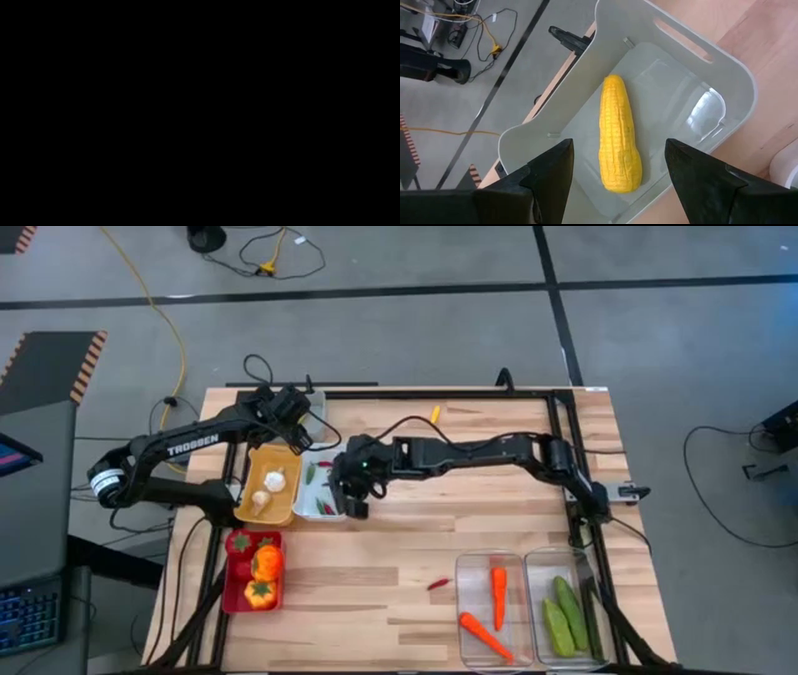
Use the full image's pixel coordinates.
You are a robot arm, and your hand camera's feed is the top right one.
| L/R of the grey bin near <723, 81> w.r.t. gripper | right |
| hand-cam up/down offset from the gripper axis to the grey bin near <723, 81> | 2.6 centimetres up |
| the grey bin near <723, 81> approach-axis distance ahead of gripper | 5.7 centimetres |
